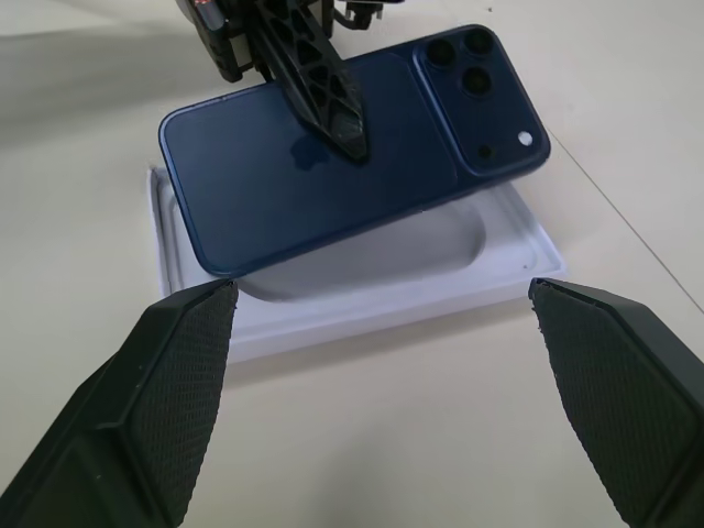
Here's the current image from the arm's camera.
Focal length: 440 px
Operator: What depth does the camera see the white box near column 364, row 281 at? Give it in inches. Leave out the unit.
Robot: 7.4
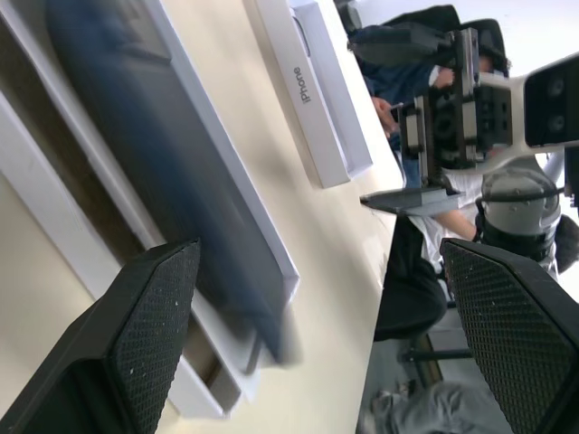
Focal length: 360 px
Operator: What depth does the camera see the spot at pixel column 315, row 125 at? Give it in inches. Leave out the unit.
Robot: 12.5
